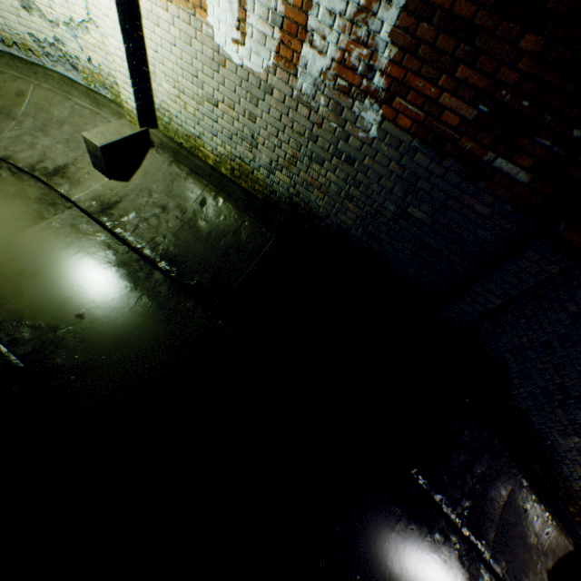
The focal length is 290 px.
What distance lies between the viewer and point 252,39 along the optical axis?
2742mm

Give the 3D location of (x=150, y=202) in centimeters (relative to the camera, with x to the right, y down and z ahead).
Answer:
(-203, -127, 421)

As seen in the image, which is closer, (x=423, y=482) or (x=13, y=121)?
(x=423, y=482)

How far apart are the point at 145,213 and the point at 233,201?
4.10 ft

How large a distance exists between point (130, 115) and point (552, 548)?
9471mm

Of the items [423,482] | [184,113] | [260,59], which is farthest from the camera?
[184,113]

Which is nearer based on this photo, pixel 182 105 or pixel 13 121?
pixel 182 105

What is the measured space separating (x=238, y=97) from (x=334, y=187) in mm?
1462

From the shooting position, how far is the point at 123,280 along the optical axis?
3697 millimetres

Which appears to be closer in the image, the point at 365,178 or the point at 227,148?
the point at 365,178

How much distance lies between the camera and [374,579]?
2998 mm

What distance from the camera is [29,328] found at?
3145mm

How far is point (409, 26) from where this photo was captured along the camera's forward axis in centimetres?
205

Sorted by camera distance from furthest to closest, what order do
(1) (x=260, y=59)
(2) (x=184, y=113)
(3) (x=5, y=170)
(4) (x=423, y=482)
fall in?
1. (3) (x=5, y=170)
2. (2) (x=184, y=113)
3. (4) (x=423, y=482)
4. (1) (x=260, y=59)

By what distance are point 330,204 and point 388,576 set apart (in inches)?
163

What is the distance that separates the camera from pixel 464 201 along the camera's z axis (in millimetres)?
2629

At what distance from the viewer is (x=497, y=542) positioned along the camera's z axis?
4203mm

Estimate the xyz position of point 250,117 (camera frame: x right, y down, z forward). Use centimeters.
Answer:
(-46, -198, 332)

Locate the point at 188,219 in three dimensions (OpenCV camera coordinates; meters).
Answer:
(-1.47, -1.02, 4.17)

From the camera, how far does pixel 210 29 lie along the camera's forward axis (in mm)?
2914

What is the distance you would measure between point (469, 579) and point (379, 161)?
5433 mm

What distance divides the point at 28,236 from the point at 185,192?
6.64 ft

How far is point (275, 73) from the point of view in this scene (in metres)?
2.84
